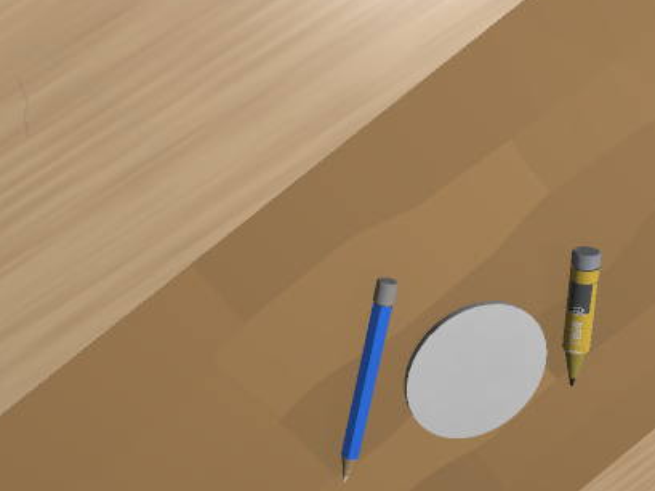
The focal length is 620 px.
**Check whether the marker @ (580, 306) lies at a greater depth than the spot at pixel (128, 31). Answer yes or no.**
yes

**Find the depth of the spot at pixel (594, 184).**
32.2 cm

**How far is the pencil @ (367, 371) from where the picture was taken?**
31.6 cm

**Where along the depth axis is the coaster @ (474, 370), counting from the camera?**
34.1 cm

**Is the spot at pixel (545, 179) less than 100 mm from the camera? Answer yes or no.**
no

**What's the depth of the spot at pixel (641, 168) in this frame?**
32.6 cm

